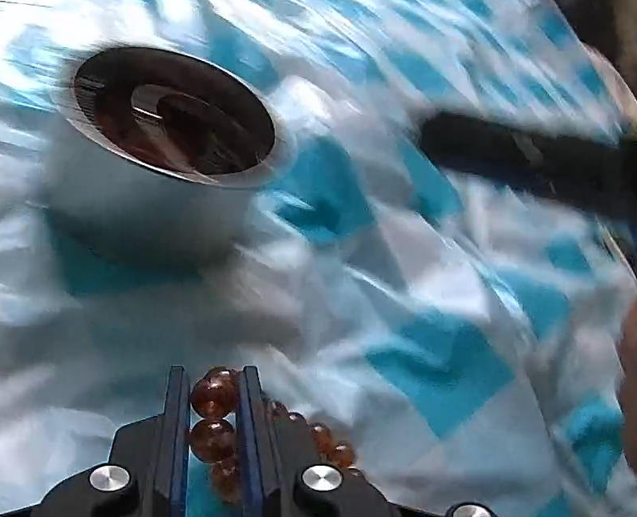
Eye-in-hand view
When you look at this photo, can you tell me which of the two, the spot at pixel (393,212) or the round metal tin at (161,184), is positioned farther away from the camera that took it?

My answer is the spot at pixel (393,212).

Tell me if the spot at pixel (57,260) is beyond 0.1 m from the camera.

Yes.

With the spot at pixel (485,449) as zero, what's the depth of the spot at pixel (377,6) (meters)?

Just about 0.317 m.

What is the true 3D distance from the round metal tin at (161,184) to the spot at pixel (377,6) (meters)?

Around 0.461 m, point to point.

From where this photo was taken, how far away is the spot at pixel (166,52) (meters)?

Looks like 0.212 m.

